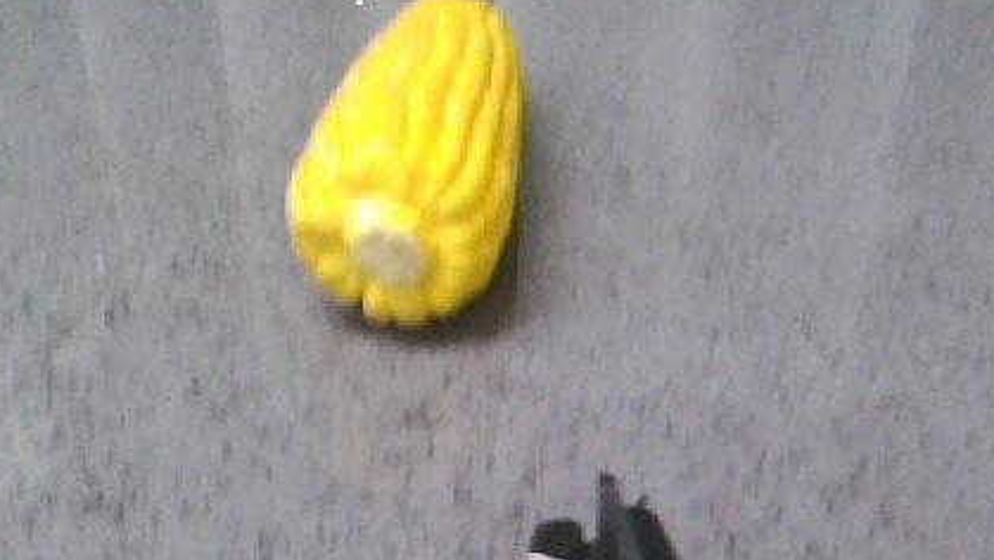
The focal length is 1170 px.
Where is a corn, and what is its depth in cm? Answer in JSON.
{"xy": [406, 176], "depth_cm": 25.4}
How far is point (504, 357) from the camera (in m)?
0.268
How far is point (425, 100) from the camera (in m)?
0.277
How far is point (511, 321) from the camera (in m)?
0.281
